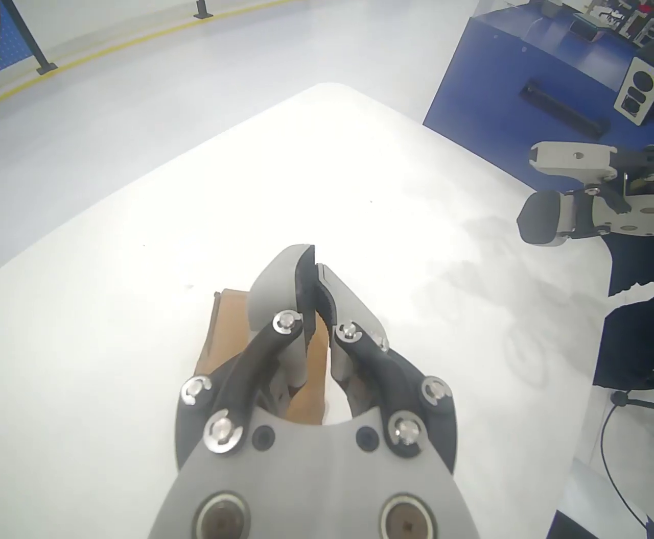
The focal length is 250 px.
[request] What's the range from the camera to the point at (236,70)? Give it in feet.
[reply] 5.9 feet
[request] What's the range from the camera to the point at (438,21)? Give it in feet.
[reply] 8.9 feet
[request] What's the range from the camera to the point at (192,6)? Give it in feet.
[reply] 6.8 feet
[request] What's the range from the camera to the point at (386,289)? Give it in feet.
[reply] 0.9 feet
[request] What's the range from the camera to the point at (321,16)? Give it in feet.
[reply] 7.9 feet
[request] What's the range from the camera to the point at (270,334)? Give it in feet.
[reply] 0.3 feet
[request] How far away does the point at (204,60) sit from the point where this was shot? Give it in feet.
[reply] 6.0 feet
